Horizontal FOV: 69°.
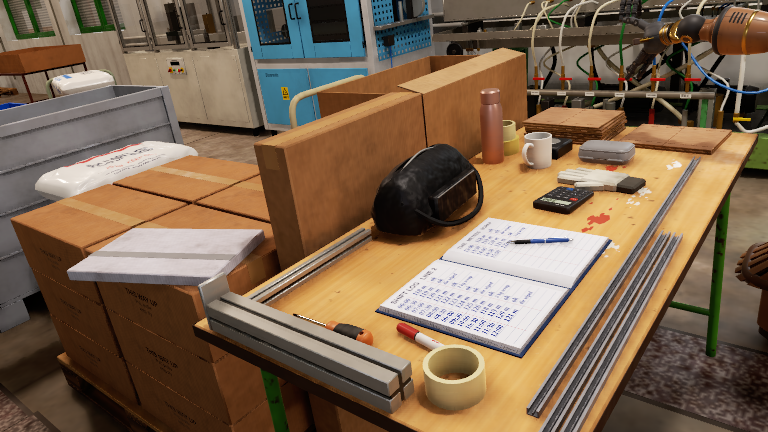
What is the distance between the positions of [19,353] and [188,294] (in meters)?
1.787

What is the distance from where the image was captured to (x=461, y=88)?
1.839 m

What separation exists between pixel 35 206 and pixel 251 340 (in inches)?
92.05

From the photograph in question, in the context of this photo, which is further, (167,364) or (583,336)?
(167,364)

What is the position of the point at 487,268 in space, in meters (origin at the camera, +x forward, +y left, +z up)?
(1.172, -0.216, -0.109)

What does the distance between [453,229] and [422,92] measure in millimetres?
514

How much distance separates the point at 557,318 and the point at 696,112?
3550mm

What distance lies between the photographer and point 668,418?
1.753m

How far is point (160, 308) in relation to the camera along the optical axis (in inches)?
57.46

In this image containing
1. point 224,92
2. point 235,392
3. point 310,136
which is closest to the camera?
point 310,136

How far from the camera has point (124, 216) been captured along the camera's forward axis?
1868 millimetres

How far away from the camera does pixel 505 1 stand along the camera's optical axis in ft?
13.246

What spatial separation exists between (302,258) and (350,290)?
10.74 inches

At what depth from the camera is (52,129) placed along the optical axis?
2792 mm

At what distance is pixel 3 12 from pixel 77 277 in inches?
528.90

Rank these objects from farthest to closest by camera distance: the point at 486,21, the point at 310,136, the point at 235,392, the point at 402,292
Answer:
the point at 486,21 > the point at 235,392 > the point at 310,136 > the point at 402,292

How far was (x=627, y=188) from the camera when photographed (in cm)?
143.4

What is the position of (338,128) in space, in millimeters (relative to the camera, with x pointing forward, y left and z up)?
(1406, 114, 219)

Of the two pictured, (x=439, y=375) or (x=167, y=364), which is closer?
(x=439, y=375)

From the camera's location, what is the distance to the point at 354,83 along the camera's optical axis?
2088mm

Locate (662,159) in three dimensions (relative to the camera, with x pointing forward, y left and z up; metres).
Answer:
(1.641, -0.813, 0.165)

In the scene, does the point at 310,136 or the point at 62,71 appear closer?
the point at 310,136

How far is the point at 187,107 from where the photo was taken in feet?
21.085
